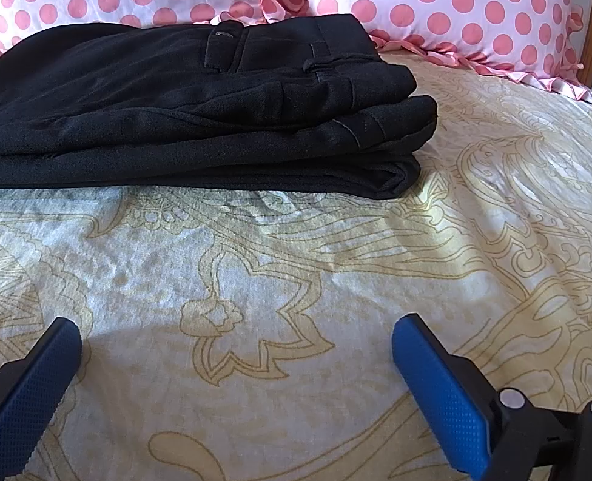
1. Looking at this photo, what's the depth of the point at (482, 397)?
Roughly 3 inches.
2. Compute the depth of the point at (507, 369) in camera coordinates.
Roughly 4 inches.
3. Where along the depth axis is the point at (74, 240), counting from the camera?
Roughly 5 inches.
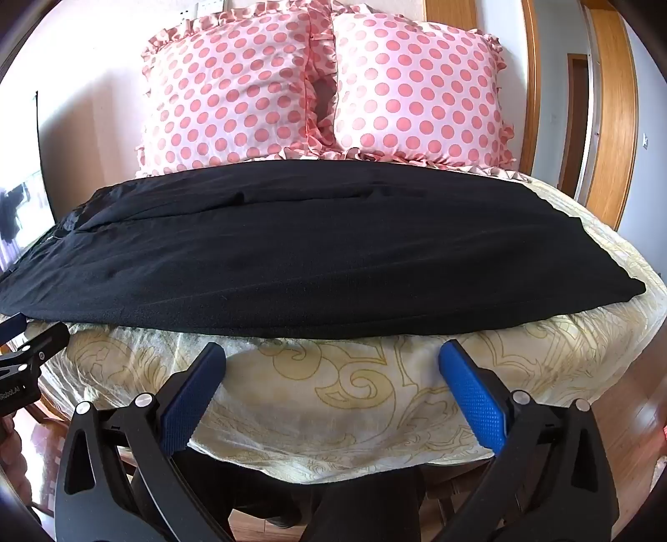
4. Looking at this photo, what's the depth of the point at (276, 192)?
Roughly 10 inches.
5. Compute the depth of the point at (318, 387) in camera coordinates.
Roughly 4 inches.
6. Where along the depth axis is the point at (522, 150), counting from the camera?
Roughly 23 inches.
